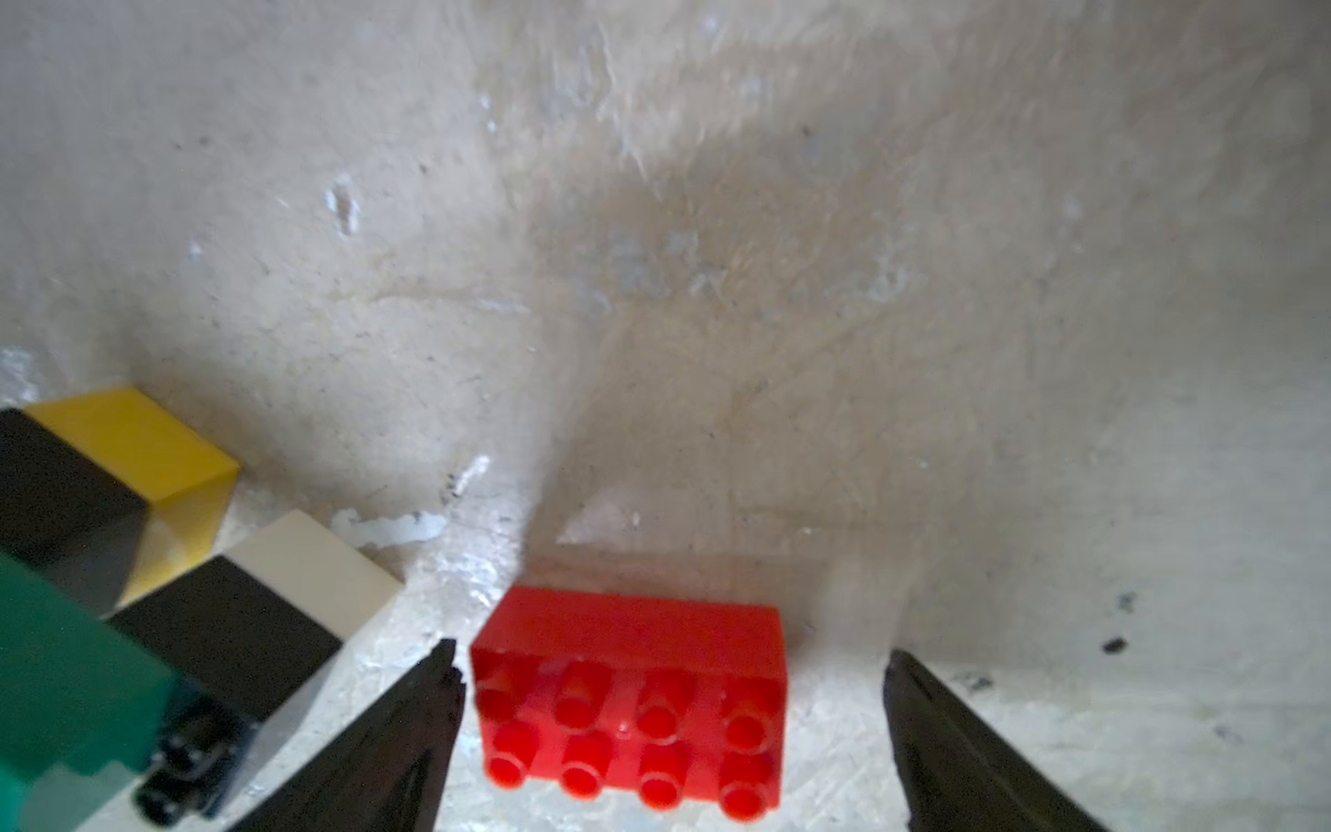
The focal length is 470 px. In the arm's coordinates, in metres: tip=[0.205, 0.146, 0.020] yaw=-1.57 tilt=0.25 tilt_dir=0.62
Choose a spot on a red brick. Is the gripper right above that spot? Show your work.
Red brick: at (633, 685)
Going straight down, the gripper lands at: (665, 681)
Error right in the picture ~ -0.006 m
Error up in the picture ~ 0.002 m
Picture right, in the arm's axes = (cos(yaw), sin(yaw)) = (cos(-1.57), sin(-1.57)) = (0.001, -1.000)
Picture up, in the arm's axes = (-sin(yaw), cos(yaw)) = (1.000, 0.001)
Move = error right * picture right + error up * picture up = -0.006 * (0.001, -1.000) + 0.002 * (1.000, 0.001) = (0.002, 0.006) m
Goal = tip + move = (0.205, 0.146) + (0.002, 0.006) = (0.207, 0.152) m
Distance to move = sqrt(0.002**2 + 0.006**2) = 0.006 m
Lined up (within 0.02 m)? 0.006 < 0.02, so yes
